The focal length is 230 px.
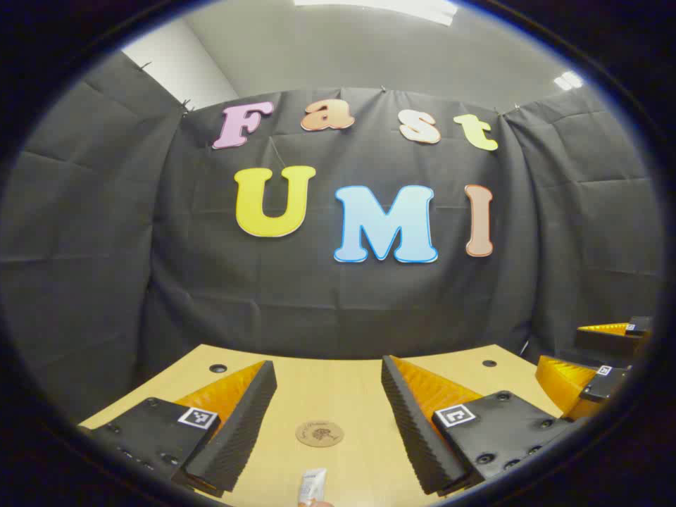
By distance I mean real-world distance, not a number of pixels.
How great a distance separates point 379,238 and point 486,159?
80.3cm

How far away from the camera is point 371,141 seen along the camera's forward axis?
0.954 meters

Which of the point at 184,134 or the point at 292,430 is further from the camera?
the point at 184,134

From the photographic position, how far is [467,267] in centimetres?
85.4

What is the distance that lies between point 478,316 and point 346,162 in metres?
0.985

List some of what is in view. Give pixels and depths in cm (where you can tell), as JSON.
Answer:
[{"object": "wooden desktop", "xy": [343, 394], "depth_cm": 53.2}, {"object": "round brown coaster", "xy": [319, 434]}, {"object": "toothpaste tube", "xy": [312, 486]}]

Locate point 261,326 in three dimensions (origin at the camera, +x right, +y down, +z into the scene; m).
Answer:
(-0.313, 0.340, 0.847)

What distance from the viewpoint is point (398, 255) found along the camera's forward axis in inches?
33.96

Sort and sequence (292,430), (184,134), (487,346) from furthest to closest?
(184,134) > (487,346) > (292,430)

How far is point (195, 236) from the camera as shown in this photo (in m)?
0.878

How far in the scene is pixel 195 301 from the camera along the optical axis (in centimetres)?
84.5

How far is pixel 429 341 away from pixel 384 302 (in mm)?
283

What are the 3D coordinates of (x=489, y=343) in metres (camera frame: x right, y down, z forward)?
(0.732, 0.476, 0.823)

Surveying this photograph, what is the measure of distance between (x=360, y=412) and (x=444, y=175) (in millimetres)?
1065

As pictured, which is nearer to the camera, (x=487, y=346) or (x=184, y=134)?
(x=487, y=346)

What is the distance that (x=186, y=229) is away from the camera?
2.882 ft

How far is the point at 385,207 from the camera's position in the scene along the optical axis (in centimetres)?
91.6

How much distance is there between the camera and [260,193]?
915 millimetres
